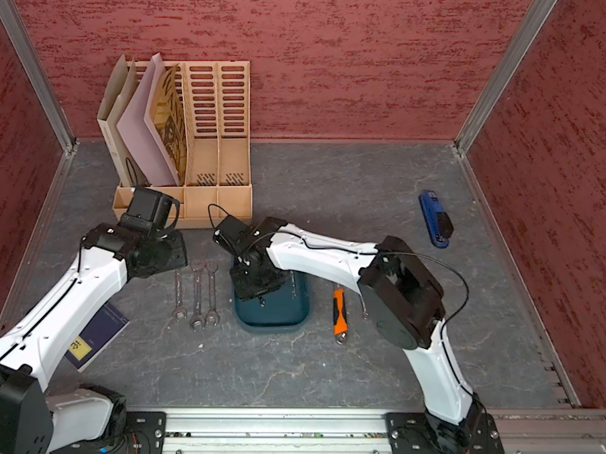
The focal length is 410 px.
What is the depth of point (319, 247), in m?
0.61
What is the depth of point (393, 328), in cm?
54.4
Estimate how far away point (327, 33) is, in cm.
98.7
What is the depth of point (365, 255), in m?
0.57
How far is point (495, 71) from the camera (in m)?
1.07
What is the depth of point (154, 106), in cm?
91.4
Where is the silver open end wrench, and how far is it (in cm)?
(212, 316), 89.7 cm
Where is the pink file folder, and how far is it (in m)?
(140, 138), 0.934 m
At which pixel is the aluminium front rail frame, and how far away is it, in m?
(208, 452), 0.746 m
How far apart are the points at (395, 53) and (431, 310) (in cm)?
70.0
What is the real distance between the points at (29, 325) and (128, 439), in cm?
42.1
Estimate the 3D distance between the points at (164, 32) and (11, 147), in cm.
45.8
